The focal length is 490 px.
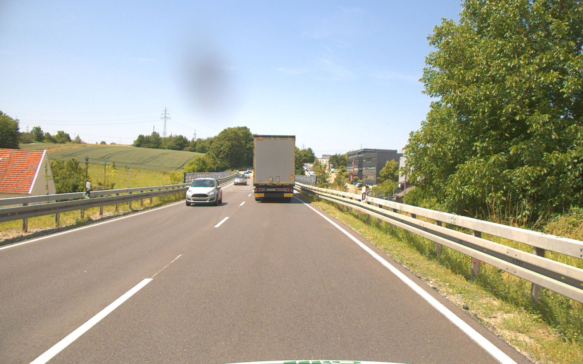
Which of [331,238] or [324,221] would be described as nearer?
[331,238]

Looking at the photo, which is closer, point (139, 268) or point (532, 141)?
point (139, 268)

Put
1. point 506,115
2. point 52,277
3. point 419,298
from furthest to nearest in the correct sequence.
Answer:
point 506,115 > point 52,277 > point 419,298

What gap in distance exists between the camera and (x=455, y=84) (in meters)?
19.6

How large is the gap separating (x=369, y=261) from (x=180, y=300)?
414 centimetres

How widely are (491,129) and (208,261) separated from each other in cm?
1432

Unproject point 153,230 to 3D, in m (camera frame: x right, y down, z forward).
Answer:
(-4.15, 1.43, 14.22)

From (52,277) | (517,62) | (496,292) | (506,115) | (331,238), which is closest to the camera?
(496,292)

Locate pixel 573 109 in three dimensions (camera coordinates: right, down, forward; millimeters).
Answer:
(10354, -2468, 18296)

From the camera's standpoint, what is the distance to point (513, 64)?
52.0ft

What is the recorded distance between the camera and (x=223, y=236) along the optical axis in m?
12.9

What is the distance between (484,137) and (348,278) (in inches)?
529

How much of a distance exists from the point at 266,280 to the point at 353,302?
1.81 m

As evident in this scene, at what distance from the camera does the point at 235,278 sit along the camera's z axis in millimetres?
7497

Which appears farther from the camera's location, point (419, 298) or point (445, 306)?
point (419, 298)

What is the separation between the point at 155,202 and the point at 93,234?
15.4m

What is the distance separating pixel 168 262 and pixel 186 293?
2483 millimetres

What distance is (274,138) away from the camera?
95.8ft

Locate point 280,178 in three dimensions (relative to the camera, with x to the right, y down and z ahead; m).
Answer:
(-0.93, -0.03, 29.34)

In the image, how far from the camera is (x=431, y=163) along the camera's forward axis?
2242 cm

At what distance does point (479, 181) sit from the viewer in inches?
700

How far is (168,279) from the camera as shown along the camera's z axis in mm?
7368

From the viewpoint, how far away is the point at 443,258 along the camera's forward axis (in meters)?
9.58
